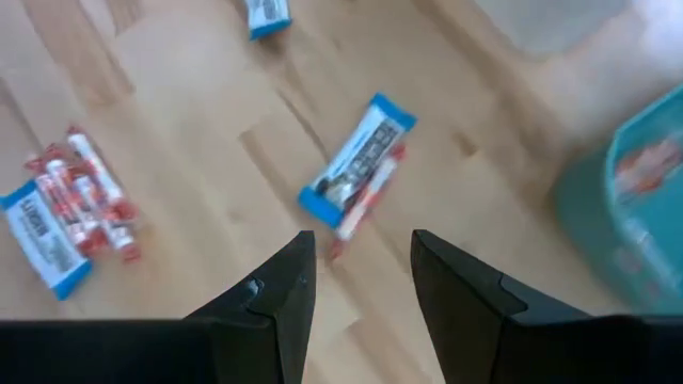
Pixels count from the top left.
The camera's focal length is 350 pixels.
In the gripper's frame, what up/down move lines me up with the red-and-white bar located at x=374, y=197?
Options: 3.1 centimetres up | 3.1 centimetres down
3.1 centimetres down
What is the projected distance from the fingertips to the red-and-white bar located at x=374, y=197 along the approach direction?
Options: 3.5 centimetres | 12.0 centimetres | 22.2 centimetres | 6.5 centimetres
12.0 centimetres
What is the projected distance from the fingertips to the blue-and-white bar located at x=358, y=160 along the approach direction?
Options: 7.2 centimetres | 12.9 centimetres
12.9 centimetres
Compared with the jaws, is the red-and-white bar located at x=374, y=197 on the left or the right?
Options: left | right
right
